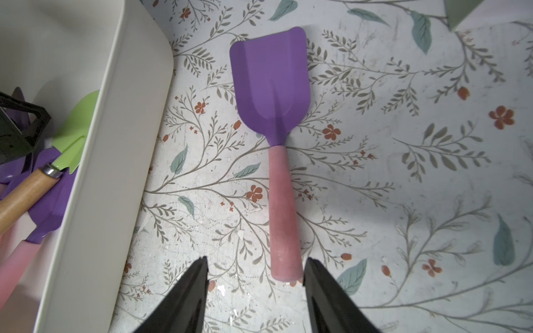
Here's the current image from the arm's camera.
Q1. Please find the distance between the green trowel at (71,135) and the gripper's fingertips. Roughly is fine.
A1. Around 27 centimeters to the green trowel at (71,135).

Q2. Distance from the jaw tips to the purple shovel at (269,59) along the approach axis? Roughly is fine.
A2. I'd say 14 centimeters.

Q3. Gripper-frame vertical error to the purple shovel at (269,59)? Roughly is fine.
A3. Move 9 centimeters up.

